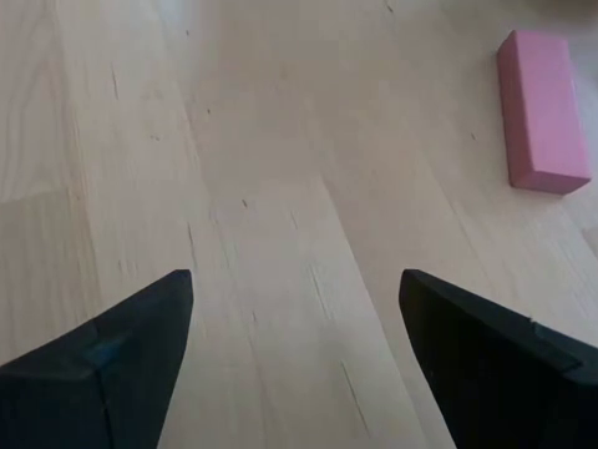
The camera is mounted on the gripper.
What lateral offset do the fingertips have to make up to be aligned with the pink block, in cm? Reply in plain English. -> For the pink block: 10.4 centimetres right.
How much more forward travel do the fingers need to be level with the pink block, in cm? Reply in plain English. -> Approximately 6.7 centimetres.
Based on the wrist camera, what up or down move of the end effector aligns it with the pink block, in cm? Reply in plain English. -> Shift 3.0 centimetres up to line up.
